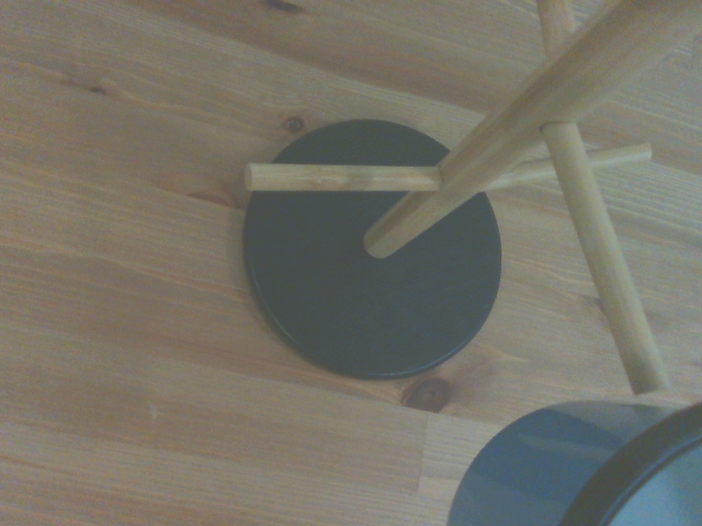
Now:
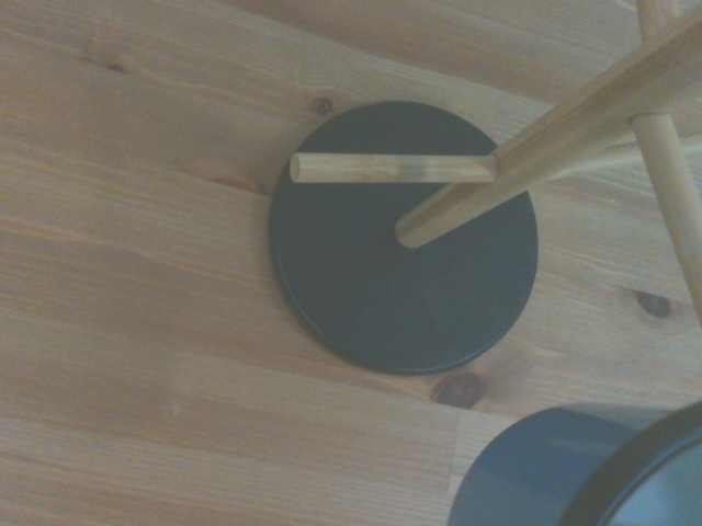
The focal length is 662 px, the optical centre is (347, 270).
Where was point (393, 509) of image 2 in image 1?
[363, 508]
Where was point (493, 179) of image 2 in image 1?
[438, 187]
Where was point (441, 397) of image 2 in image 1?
[410, 401]
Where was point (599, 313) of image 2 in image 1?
[563, 320]
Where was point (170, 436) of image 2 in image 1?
[147, 439]
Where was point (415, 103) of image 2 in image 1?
[382, 121]
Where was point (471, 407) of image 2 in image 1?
[439, 410]
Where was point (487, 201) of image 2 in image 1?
[437, 209]
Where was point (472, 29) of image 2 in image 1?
[438, 51]
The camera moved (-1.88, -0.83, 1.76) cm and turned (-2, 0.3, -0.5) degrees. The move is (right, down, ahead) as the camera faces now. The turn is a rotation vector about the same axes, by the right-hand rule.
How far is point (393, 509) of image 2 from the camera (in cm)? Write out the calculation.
Match in image 1: (363, 508)
Lens distortion: small
Without the rotation = (363, 508) rotated by (2, -0.3, 0.5) degrees = (357, 482)
Shift in x = 357 − 393 = -36 px
Pixels from centre = 357 − 347 = 10 px
Depth = (focal length × move right − pixels from centre × move ahead) ÷ shift = (662 × (-1.88) − 10 × 1.76) ÷ (-36) = (-1244.56 − 17.6) ÷ (-36) = -1262.16 ÷ (-36) = 35.1 cm
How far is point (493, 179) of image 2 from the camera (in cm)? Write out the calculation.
Match in image 1: (438, 187)
Lens distortion: small
Without the rotation = (438, 187) rotated by (2, -0.3, 0.5) degrees = (436, 164)
Shift in x = 436 − 493 = -57 px
Pixels from centre = 436 − 347 = 89 px
Depth = (focal length × move right − pixels from centre × move ahead) ÷ shift = (662 × (-1.88) − 89 × 1.76) ÷ (-57) = (-1244.56 − 156.64) ÷ (-57) = -1401.2 ÷ (-57) = 24.6 cm
